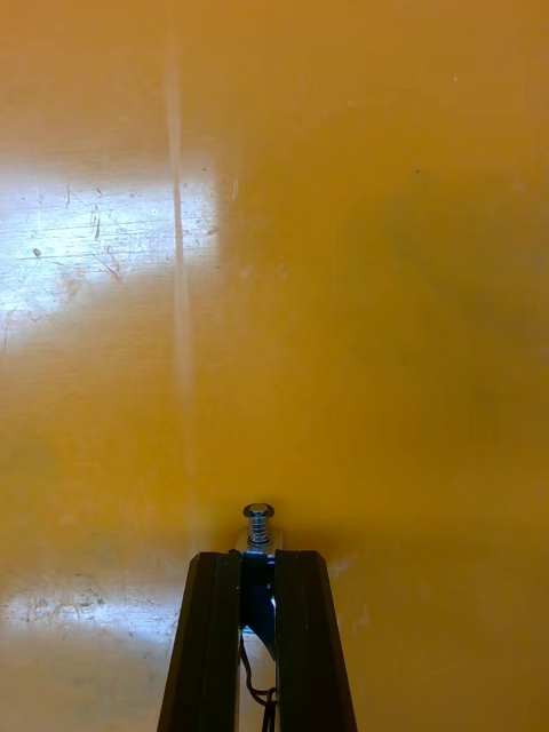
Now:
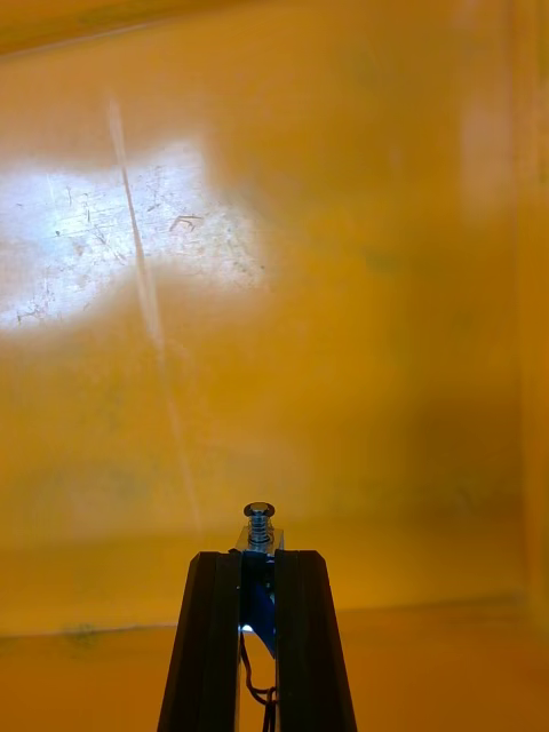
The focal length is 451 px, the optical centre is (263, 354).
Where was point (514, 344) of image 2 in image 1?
out of view
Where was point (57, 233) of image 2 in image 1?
[36, 254]
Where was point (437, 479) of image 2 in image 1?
out of view
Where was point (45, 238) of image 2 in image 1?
[12, 259]
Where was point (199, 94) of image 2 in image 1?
[336, 37]
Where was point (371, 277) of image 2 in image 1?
out of view
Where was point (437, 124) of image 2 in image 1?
out of view
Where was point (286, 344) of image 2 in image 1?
[421, 499]
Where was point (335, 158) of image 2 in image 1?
out of view
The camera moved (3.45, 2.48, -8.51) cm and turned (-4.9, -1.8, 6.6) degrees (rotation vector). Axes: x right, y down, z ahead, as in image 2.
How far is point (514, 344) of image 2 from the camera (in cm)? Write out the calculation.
Match in image 1: out of view, so can't triangulate
Depth ~ 18.6 cm
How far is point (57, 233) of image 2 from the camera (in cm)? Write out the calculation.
Match in image 1: (36, 254)
Lens distortion: small
Corrected for the turn = (36, 254) rotated by (4.9, 1.8, -6.6) degrees = (37, 241)
Parallax in x = 37 - 57 = -20 px
Pixels from centre = 37 - 263 = -226 px
Depth = (focal length * move right - pixels from centre * move ahead) / parallax = (451 * 3.45 - (-226) * (-8.51)) / (-20) = (1555.95 - 1923.26) / (-20) = -367.31 / (-20) = 18.4 cm
